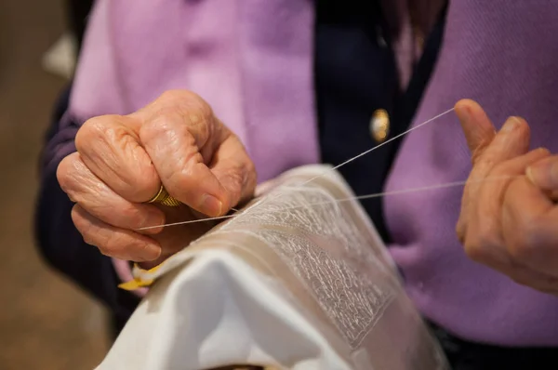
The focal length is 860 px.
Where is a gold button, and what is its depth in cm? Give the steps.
Location: (379, 125)
Edges: (378, 141), (380, 109)
Span in the image = √((380 - 378)² + (141 - 109)²) = 32 px
Physical span ≈ 2.0 cm
Distance from the camera = focal length · physical span / span in the image = 860 · 2.0 / 32 = 53.8 cm
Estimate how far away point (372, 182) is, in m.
0.539
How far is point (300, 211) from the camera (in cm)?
44.9
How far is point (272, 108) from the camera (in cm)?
52.0
